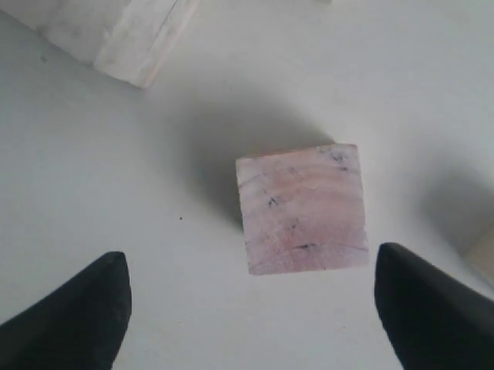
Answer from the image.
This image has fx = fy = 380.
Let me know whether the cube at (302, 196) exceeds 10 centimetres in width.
No

